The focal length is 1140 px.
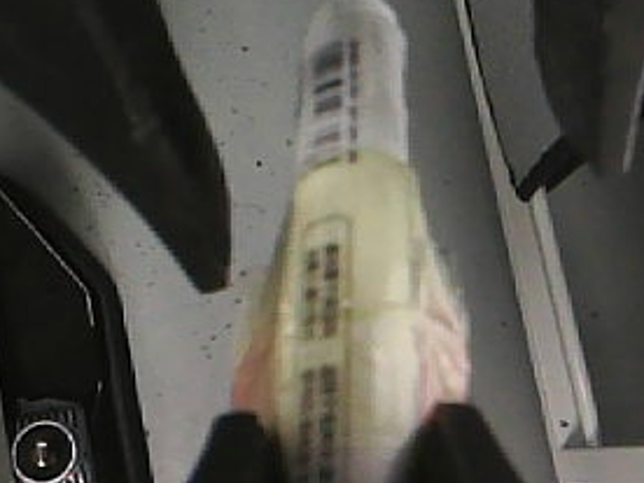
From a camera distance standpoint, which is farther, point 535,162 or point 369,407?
point 535,162

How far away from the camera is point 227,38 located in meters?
1.15

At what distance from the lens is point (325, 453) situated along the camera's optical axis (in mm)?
105

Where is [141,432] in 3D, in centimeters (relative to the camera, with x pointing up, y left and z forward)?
(-17.3, 16.4, 105.1)

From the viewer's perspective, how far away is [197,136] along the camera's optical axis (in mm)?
140

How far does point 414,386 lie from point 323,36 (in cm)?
5.6

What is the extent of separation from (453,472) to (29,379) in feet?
2.86

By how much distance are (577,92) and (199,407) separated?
0.96 m

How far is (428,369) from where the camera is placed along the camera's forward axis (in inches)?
4.65

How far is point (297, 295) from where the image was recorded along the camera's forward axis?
12.0 centimetres

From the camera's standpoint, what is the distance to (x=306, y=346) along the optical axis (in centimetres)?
11.5

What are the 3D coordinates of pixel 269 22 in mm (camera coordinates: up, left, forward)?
(223, 53, 1153)

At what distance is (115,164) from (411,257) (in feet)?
0.12

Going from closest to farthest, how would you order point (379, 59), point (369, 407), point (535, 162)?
point (369, 407), point (379, 59), point (535, 162)

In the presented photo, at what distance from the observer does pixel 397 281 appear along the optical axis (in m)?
0.12

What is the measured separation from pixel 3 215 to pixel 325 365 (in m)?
0.90

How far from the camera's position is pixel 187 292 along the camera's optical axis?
1.09m

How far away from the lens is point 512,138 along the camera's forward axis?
2.172 feet

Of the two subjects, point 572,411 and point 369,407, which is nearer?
point 369,407

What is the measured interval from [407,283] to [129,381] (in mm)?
951

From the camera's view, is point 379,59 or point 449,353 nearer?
point 449,353

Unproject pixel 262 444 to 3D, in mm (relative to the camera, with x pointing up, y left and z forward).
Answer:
(-19, 5, 107)

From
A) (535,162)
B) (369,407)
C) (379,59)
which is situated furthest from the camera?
(535,162)
